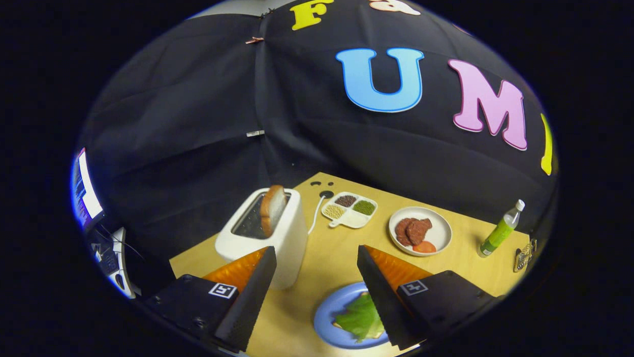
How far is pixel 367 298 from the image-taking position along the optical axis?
0.23 m

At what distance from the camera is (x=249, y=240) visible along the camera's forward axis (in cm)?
23.7

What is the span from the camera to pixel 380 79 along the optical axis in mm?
469

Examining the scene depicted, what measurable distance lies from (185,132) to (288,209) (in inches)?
26.83

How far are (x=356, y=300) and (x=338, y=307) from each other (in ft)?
0.13

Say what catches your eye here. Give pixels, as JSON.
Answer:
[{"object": "blue plate", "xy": [326, 313]}, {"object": "greens", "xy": [361, 316]}]

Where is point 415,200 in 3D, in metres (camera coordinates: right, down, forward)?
(0.411, 0.099, 0.603)

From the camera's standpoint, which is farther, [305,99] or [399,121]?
[305,99]

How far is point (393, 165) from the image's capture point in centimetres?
60.6

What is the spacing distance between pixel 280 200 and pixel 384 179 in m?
0.50

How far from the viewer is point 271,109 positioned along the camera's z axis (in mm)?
812

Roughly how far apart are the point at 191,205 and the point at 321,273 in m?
0.74

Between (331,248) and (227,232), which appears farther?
(331,248)

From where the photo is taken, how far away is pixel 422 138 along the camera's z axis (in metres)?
0.49

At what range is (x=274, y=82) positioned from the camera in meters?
0.73

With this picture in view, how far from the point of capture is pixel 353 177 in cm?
75.1

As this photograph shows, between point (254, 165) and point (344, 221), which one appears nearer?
point (344, 221)

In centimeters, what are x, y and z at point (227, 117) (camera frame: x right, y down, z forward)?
(-44.9, -35.4, 70.0)
